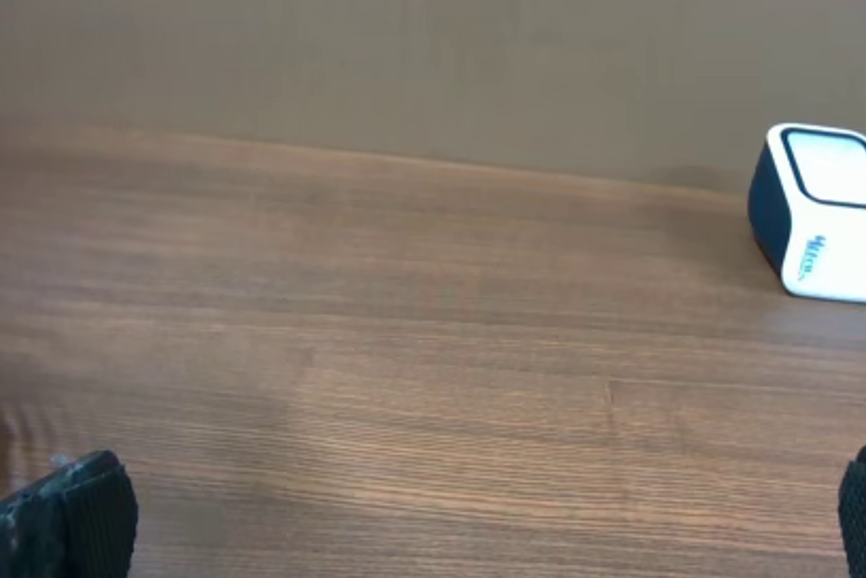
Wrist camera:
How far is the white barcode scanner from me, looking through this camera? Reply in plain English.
The camera sees the white barcode scanner at a depth of 45.9 centimeters.

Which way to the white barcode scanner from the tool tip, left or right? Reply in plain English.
To line up with the white barcode scanner, the gripper must shift right.

